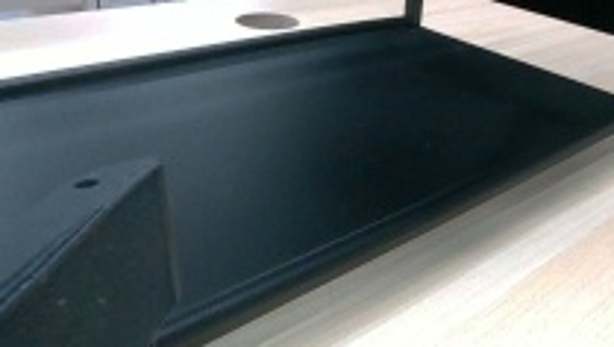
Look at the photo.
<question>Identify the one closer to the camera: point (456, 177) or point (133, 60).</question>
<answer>point (456, 177)</answer>
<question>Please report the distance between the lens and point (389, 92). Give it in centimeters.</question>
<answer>about 35.5 centimeters</answer>
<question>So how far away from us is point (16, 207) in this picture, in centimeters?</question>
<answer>about 25.6 centimeters</answer>
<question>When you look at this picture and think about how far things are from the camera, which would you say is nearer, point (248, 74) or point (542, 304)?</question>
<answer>point (542, 304)</answer>
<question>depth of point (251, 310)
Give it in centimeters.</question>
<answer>about 20.5 centimeters</answer>
